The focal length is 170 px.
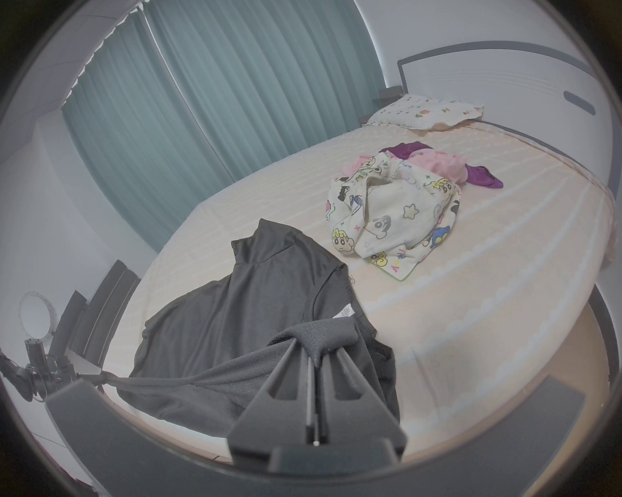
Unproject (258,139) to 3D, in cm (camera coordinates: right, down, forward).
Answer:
(-46.8, -98.7, 131.1)

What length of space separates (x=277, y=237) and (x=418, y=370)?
35.3cm

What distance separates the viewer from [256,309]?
0.270 m

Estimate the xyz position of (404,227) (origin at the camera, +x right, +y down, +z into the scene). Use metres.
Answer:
(0.127, -0.029, 0.208)

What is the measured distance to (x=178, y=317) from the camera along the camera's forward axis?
1.073 feet

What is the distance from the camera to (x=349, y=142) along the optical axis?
0.826 m

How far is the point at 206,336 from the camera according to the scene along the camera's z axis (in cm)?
26.3

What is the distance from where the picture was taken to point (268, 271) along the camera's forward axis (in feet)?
1.073

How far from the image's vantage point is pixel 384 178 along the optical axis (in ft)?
0.799

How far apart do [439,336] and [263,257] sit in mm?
338

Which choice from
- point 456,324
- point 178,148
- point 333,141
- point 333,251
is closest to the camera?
point 456,324

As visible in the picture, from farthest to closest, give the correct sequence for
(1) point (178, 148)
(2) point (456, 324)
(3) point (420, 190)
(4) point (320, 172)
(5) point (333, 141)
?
(1) point (178, 148) > (5) point (333, 141) > (4) point (320, 172) > (3) point (420, 190) > (2) point (456, 324)

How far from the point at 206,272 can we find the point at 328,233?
13.88 inches

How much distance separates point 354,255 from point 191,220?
115.3cm

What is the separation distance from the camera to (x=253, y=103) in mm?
1092

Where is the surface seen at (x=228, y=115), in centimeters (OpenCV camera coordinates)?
(-71.2, -115.6, 111.6)

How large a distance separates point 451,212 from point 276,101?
5.166 feet

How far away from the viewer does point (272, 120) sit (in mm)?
1220

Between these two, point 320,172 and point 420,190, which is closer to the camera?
point 420,190

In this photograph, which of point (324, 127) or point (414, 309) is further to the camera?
point (324, 127)

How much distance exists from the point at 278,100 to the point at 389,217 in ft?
5.096

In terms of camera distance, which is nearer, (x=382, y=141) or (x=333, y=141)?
(x=382, y=141)

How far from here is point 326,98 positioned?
115.6 centimetres
